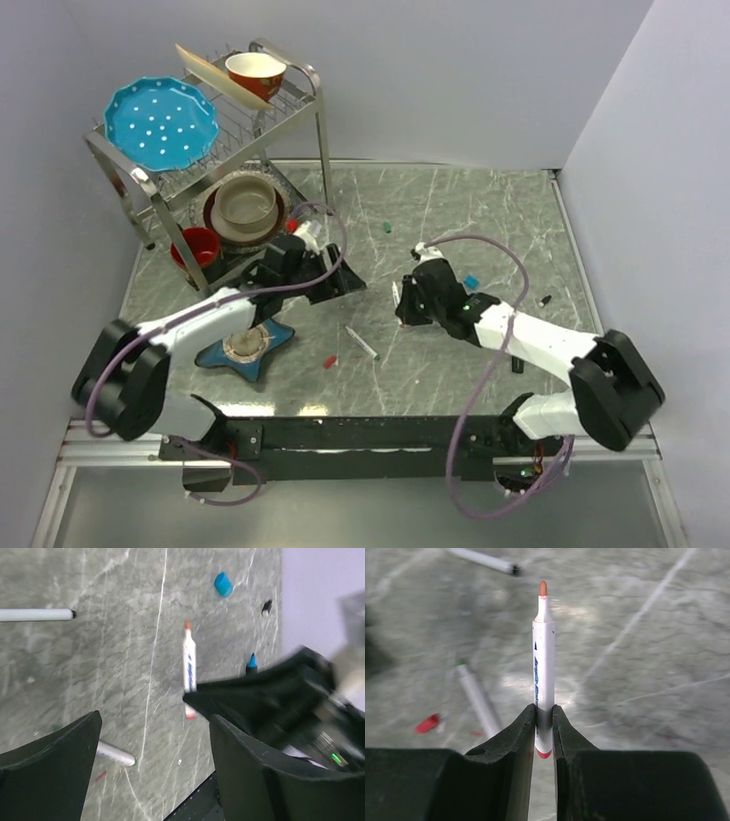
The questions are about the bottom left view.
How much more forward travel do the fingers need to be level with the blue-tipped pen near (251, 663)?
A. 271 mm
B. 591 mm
A
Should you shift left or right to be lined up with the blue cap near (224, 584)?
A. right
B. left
A
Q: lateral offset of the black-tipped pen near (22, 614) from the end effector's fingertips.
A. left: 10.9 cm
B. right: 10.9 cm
A
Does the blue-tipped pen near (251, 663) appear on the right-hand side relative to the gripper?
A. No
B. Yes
B
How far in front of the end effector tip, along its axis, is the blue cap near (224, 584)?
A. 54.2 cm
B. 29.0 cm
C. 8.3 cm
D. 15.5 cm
B
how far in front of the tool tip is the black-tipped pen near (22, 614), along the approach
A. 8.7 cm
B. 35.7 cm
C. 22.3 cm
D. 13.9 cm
A
